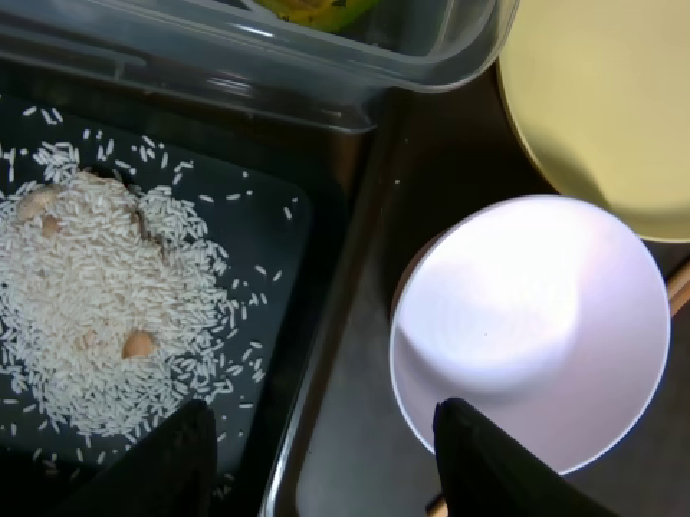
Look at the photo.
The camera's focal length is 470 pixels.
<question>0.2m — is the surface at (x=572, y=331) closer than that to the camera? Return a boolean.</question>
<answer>False</answer>
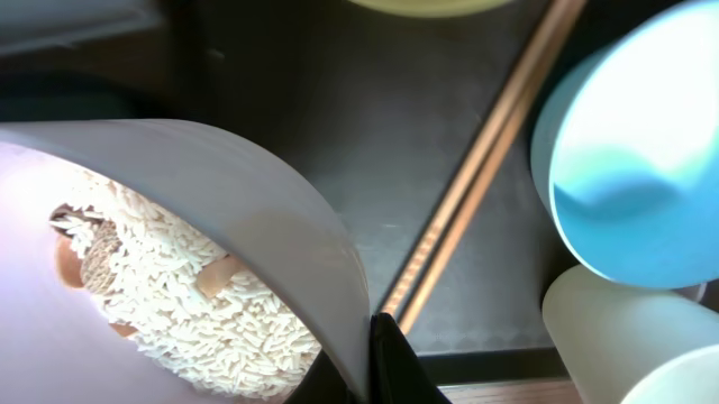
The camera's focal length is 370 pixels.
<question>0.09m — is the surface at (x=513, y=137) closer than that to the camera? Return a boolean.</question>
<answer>False</answer>
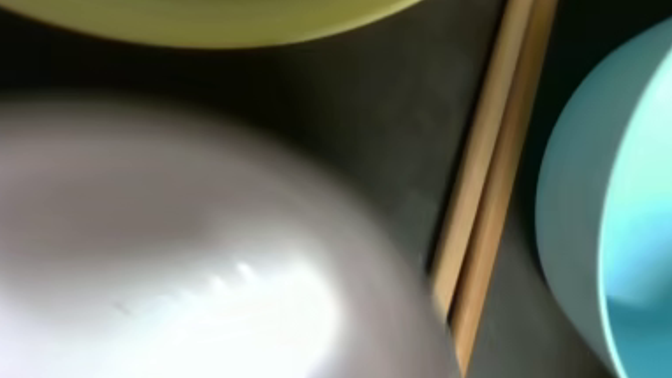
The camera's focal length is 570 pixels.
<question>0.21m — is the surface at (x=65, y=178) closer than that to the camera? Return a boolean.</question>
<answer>True</answer>
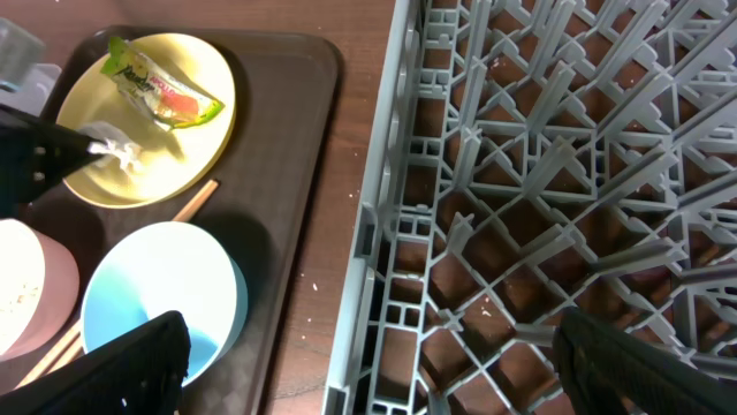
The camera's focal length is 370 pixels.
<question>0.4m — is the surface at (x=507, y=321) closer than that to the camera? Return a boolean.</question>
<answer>True</answer>
